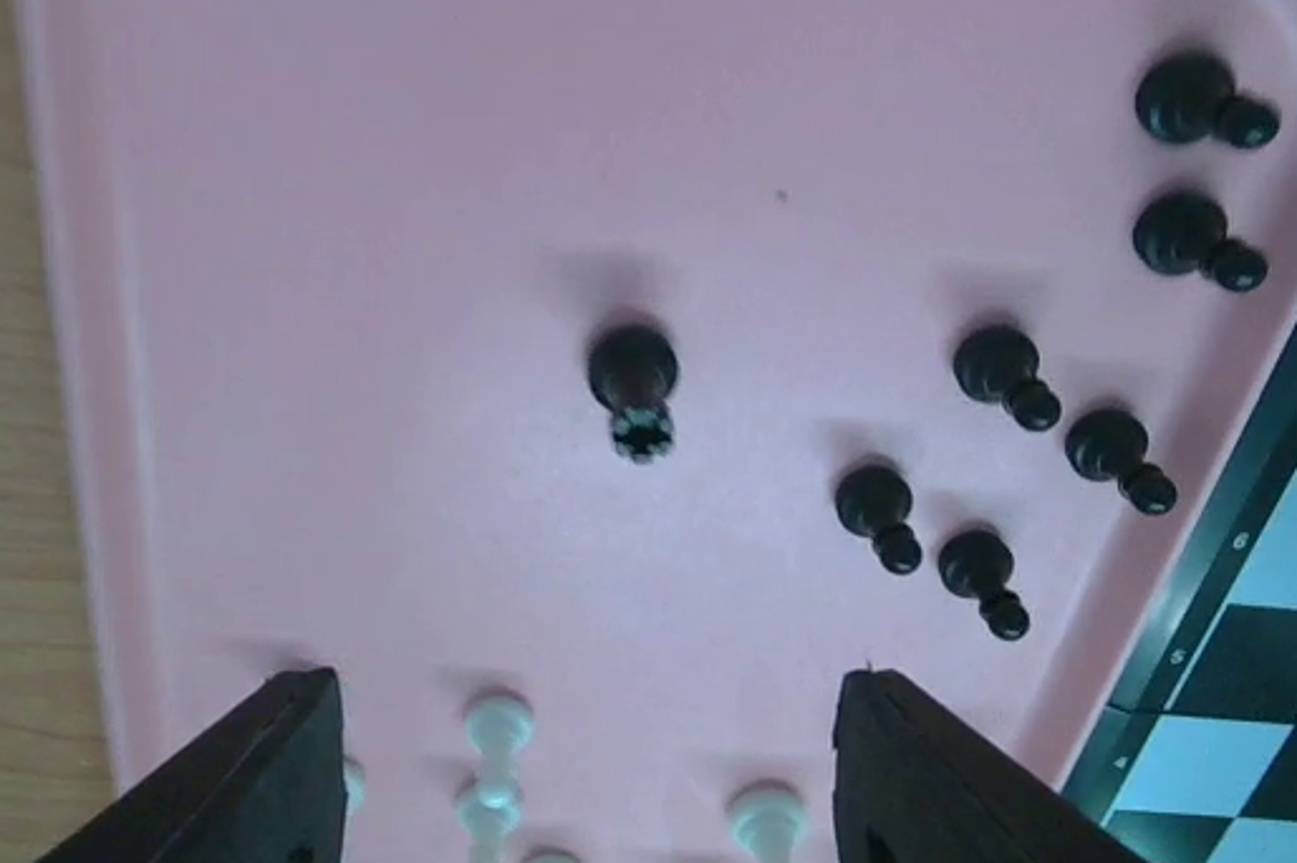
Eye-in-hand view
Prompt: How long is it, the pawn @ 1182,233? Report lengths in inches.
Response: It's about 0.9 inches long.

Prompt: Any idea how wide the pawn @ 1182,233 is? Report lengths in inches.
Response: 0.5 inches, roughly.

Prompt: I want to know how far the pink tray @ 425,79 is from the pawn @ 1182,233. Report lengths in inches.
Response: Just about 5.4 inches.

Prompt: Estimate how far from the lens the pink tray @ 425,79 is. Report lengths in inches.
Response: It's 6.5 inches away.

